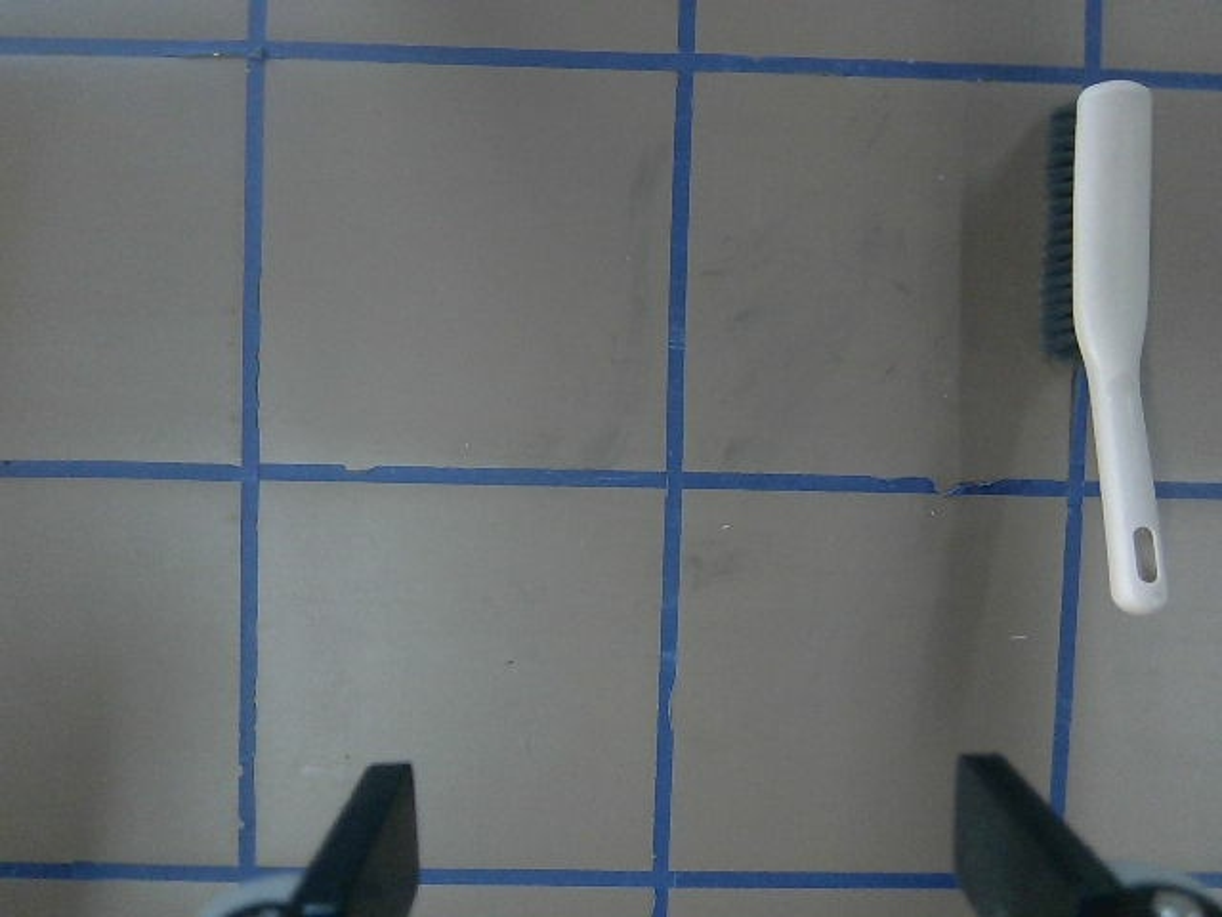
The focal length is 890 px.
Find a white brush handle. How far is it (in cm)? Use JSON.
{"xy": [1114, 109], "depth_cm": 45.3}
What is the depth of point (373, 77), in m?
0.49
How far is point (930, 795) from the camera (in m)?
0.53
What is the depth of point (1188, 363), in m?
0.51
